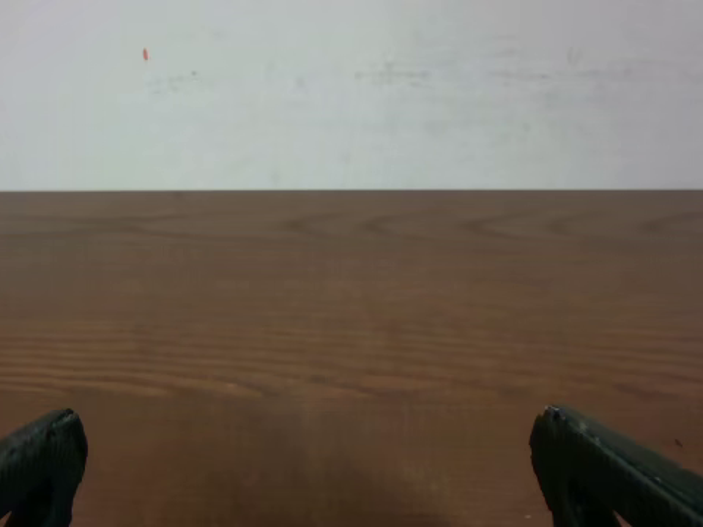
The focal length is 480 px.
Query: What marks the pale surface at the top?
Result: It has faint grey scuffs and a small orange-red spot.
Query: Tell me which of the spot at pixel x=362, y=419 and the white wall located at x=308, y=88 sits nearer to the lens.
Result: spot at pixel x=362, y=419
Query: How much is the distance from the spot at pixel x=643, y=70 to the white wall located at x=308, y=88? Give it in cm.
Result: 37.4
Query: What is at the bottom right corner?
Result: A black gripper finger
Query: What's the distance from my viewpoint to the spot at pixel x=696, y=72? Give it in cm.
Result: 56.1
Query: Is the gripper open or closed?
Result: Open
